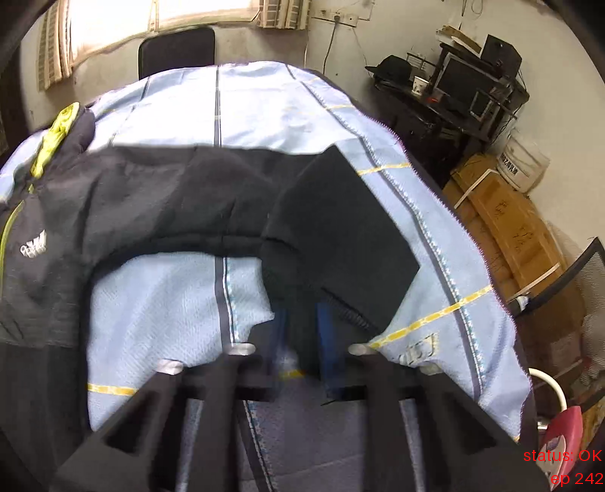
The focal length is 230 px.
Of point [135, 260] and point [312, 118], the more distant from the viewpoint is point [312, 118].
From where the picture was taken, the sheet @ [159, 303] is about 11.2 centimetres away.
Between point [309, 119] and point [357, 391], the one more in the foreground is point [357, 391].
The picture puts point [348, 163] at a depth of 16.3 centimetres.
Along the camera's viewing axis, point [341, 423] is 9.0 centimetres out.
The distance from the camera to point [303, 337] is 10.9 centimetres.
